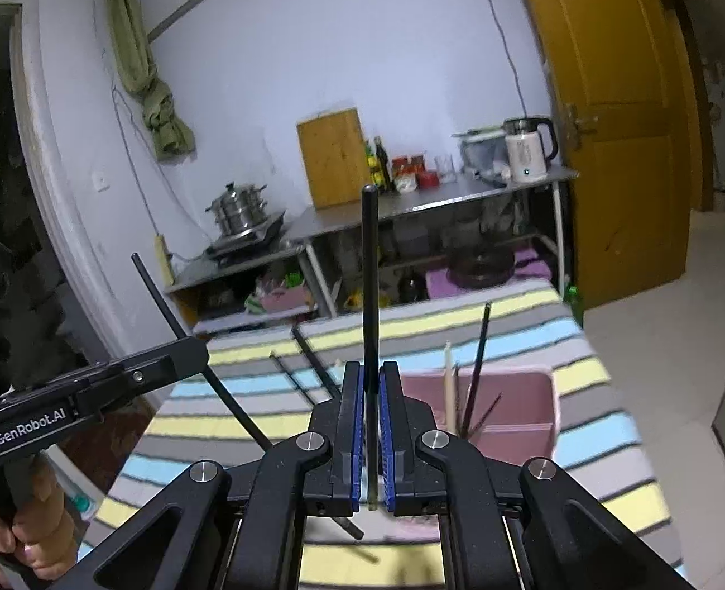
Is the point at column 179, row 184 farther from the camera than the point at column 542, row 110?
Yes.
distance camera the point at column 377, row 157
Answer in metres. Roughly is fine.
1.5 m.
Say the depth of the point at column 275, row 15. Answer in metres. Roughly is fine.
About 1.2 m.
